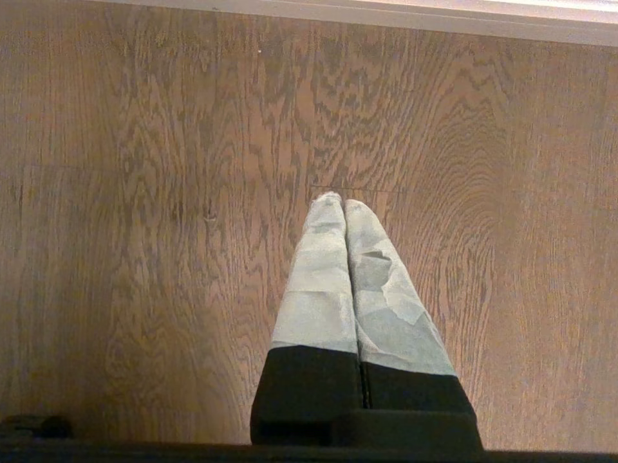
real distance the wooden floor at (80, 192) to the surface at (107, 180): 4.0 cm.
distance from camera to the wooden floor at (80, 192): 55.8 cm.
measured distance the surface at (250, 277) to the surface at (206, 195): 12.6 cm.
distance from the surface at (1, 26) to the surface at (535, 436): 93.3 cm.
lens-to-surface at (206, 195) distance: 56.4 cm.
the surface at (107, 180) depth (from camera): 55.8 cm.
